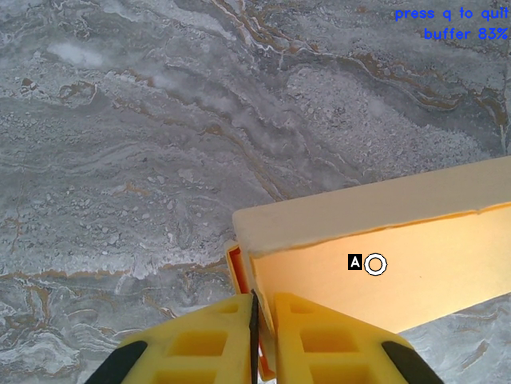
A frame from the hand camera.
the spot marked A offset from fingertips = 3 cm right / 1 cm up / 1 cm forward
